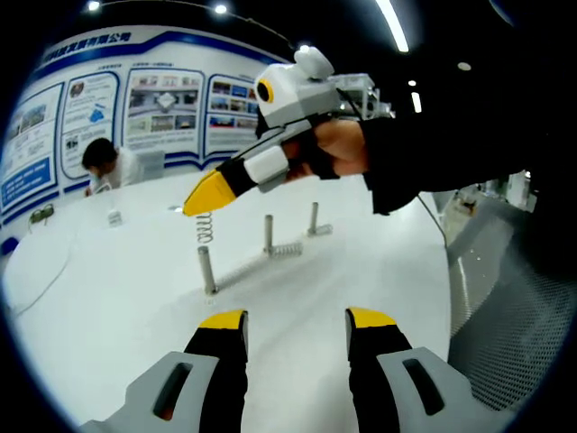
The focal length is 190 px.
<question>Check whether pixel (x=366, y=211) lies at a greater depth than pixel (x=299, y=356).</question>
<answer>Yep.</answer>
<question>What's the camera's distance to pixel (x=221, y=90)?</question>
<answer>Depth: 73.4 inches.</answer>
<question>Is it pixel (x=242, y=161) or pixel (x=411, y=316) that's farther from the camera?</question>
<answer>Pixel (x=411, y=316).</answer>
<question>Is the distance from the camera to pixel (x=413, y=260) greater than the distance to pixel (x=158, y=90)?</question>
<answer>Nope.</answer>
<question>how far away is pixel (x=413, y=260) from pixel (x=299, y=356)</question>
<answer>My estimate is 10.1 inches.</answer>
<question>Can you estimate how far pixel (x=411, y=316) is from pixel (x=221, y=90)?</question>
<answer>About 104.1 inches.</answer>
